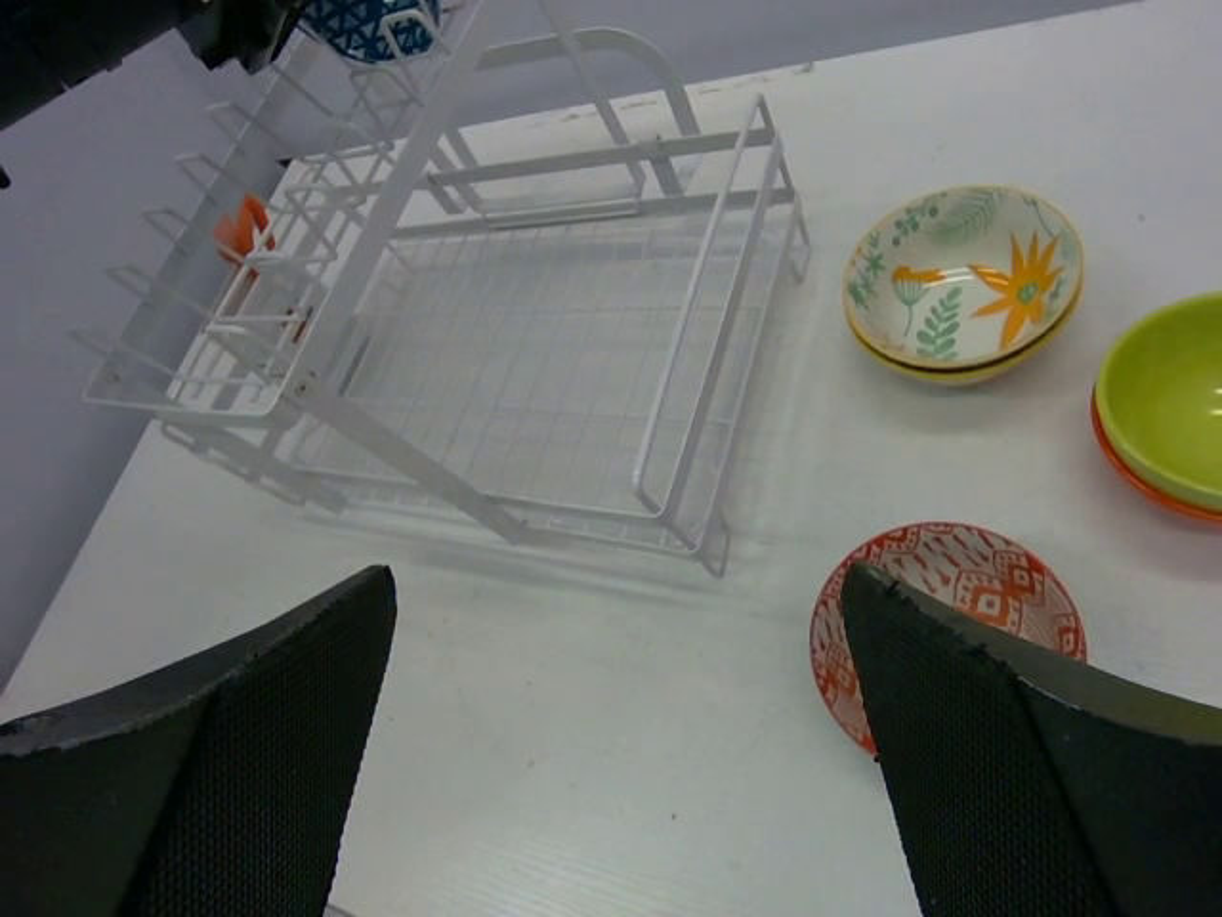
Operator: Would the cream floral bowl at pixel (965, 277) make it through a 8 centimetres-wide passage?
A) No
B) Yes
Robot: A
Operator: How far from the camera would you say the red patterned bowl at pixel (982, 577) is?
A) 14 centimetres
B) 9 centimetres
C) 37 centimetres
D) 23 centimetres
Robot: C
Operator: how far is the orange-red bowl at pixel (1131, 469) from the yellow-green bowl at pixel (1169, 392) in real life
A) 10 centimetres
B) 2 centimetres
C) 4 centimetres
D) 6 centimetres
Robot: D
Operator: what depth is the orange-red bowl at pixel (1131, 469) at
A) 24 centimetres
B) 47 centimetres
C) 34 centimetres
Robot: C
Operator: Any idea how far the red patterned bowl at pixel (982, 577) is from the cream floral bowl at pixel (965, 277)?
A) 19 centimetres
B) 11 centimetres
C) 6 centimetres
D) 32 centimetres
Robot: A
